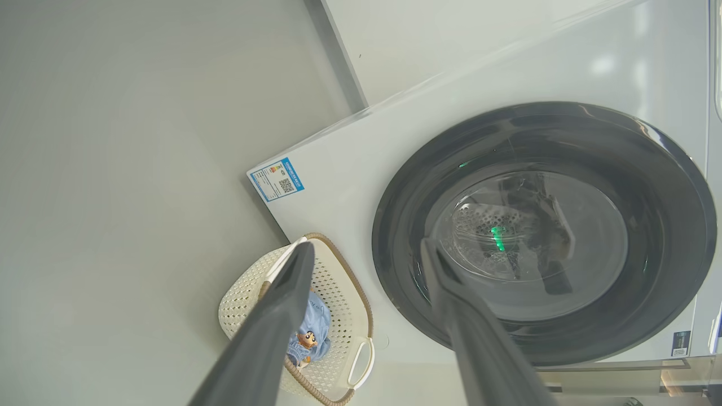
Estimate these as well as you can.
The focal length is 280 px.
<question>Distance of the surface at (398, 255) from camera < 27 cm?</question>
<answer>no</answer>
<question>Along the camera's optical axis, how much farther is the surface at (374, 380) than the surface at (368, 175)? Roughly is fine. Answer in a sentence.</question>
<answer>I'd say 33 cm.</answer>
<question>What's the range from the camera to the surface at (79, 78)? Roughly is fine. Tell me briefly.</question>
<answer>Estimated at 37 cm.</answer>
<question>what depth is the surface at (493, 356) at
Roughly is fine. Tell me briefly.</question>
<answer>Roughly 6 cm.</answer>
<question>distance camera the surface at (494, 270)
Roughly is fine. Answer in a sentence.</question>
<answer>It's 53 cm away.</answer>
